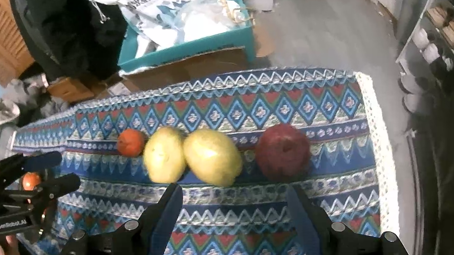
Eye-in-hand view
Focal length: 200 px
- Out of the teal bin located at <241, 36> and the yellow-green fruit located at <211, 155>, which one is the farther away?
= teal bin
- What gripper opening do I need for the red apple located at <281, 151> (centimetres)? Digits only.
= 6
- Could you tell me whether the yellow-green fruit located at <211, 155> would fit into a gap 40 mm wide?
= Nope
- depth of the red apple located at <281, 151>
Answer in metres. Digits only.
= 0.21
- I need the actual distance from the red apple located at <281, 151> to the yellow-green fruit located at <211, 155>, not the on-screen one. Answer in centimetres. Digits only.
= 8
